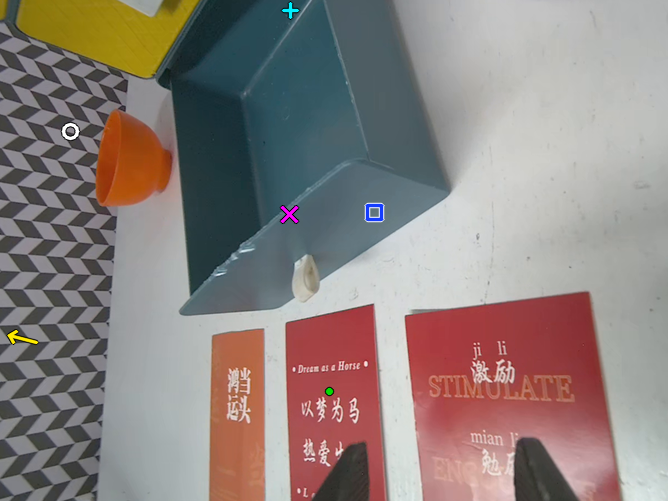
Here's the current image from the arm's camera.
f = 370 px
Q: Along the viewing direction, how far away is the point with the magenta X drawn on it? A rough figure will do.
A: 17 centimeters or so.
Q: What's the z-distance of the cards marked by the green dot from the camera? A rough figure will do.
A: Estimated at 25 centimeters.
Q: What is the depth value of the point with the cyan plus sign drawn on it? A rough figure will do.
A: 30 centimeters, roughly.
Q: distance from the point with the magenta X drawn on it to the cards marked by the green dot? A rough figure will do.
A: Around 13 centimeters.
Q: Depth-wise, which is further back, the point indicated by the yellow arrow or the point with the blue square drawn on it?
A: I'd go with the point indicated by the yellow arrow.
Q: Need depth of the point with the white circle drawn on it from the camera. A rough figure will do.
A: Around 74 centimeters.
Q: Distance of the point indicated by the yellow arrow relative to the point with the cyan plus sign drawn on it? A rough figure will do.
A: About 63 centimeters, straight-line.
